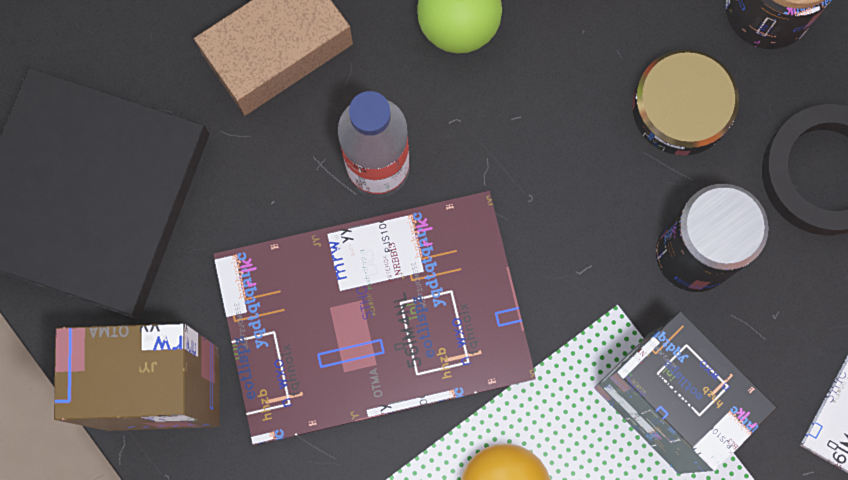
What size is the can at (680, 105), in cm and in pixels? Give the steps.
True size ≈ 8.9 cm
Edge pixels: (647, 139), (722, 64)
Apparent size = √((722 - 647)² + (139 - 64)²) = 106 px
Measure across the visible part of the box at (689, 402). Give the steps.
True size ≈ 10.0 cm
Edge pixels: (634, 347), (735, 448)
Apparent size = √((735 - 634)² + (448 - 347)²) = 143 px
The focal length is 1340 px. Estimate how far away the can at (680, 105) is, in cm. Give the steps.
Distance = focal length · true size / apparent size = 1340 · 8.9 / 106 = 112.5 cm
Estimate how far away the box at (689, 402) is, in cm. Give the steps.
Distance = focal length · true size / apparent size = 1340 · 10.0 / 143 = 93.7 cm
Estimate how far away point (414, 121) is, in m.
1.150
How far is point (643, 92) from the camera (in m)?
1.118
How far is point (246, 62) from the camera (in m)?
1.112
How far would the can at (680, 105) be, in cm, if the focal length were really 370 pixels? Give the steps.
Distance = focal length · true size / apparent size = 370 · 8.9 / 106 = 31.1 cm
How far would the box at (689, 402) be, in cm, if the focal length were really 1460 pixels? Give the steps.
Distance = focal length · true size / apparent size = 1460 · 10.0 / 143 = 102.1 cm
